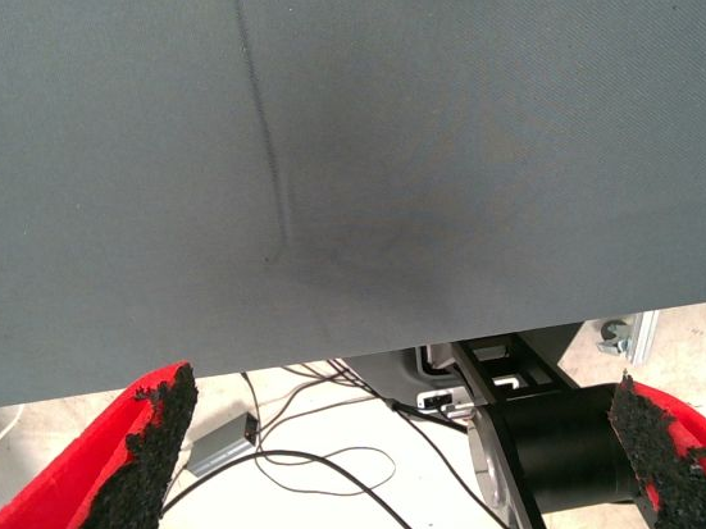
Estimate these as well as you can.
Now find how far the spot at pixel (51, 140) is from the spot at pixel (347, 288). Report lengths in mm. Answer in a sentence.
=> That's roughly 140 mm.
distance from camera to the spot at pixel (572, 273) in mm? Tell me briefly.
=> Approximately 251 mm.
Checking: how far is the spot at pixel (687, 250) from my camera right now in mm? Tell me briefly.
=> 251 mm, roughly.
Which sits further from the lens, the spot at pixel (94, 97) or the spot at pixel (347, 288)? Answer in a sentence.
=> The spot at pixel (347, 288) is further away.
